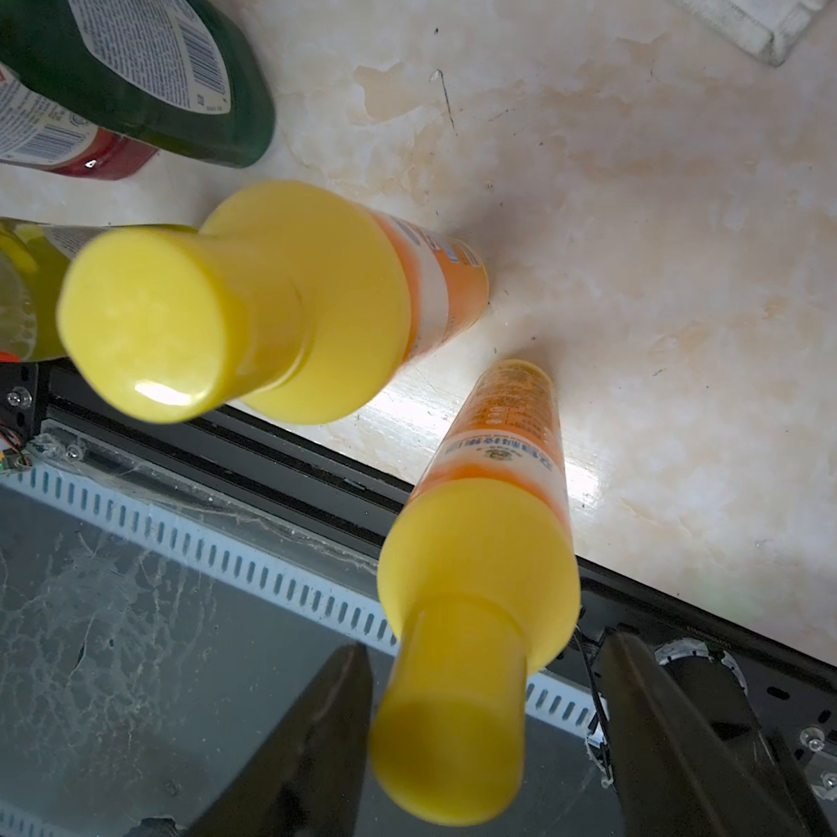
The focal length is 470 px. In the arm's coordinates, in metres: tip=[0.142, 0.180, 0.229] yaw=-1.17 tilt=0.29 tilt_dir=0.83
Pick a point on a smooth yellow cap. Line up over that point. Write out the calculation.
Smooth yellow cap: pixel (446, 730)
Going straight down, the gripper lands at: (490, 670)
Error right in the image ≈ -0.006 m
Error up in the image ≈ 0.002 m
Image right, in the arm's axes = (cos(yaw), sin(yaw)) = (cos(-1.17), sin(-1.17)) = (0.390, -0.921)
Image up, in the arm's axes = (-sin(yaw), cos(yaw)) = (0.921, 0.390)
Move = error right × image right + error up × image up = -0.006 × (0.390, -0.921) + 0.002 × (0.921, 0.390) = (0.000, 0.006) m
Goal = tip + move = (0.142, 0.180) + (0.000, 0.006) = (0.142, 0.186) m
Length of the move = √(0.000² + 0.006²) = 0.006 m
Lined up before moving (within 0.02 m)? 0.006 < 0.02, so yes
